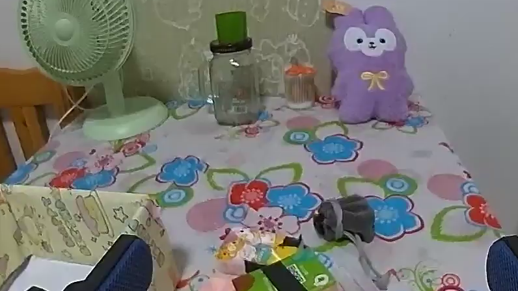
Which half of a mirrored copy of this photo contains the grey roll, right or left? Left
In a coordinate system for this image where y increases upward, would the green packet at (287, 290) get a lower y value than the grey roll? Yes
Which vertical line of a 3x3 composition grid lies closer to the grey roll: right or left? Right
